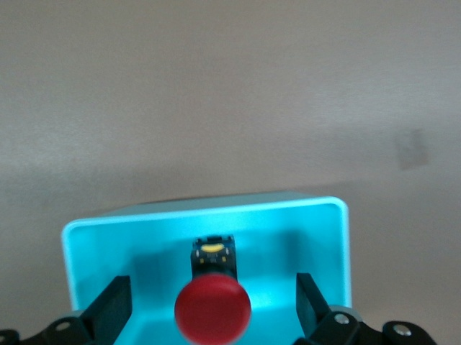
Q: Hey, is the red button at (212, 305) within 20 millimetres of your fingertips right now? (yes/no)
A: No
